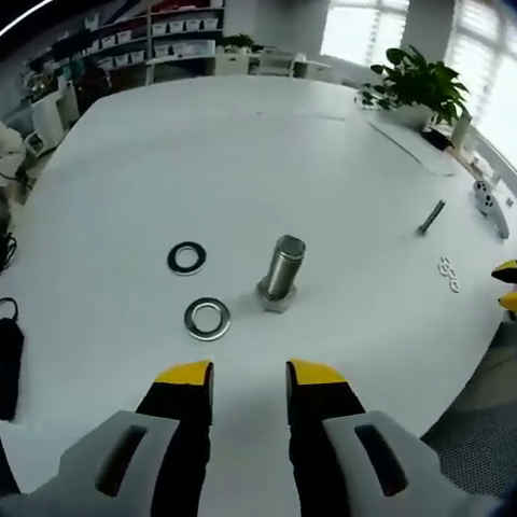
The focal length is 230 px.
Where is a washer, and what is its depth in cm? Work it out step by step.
Position in the image: (205, 302)
Edge pixels: (184, 319), (229, 319)
Span in pixels = 229 - 184 = 45 px
Physical span ~ 3.6 cm
Depth = focal length * physical span / span in pixels = 230 * 3.6 / 45 = 18.4 cm
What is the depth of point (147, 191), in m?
0.26
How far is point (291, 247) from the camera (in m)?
0.14
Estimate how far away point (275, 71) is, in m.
2.09
